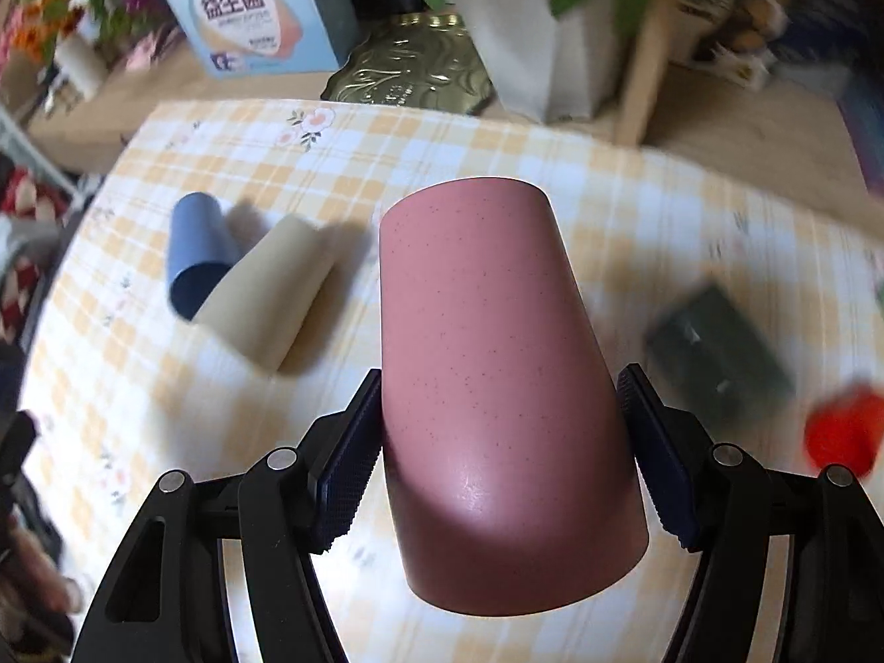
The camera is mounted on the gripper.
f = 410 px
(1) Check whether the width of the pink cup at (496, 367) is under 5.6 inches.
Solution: yes
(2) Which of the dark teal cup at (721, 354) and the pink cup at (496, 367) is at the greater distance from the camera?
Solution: the dark teal cup
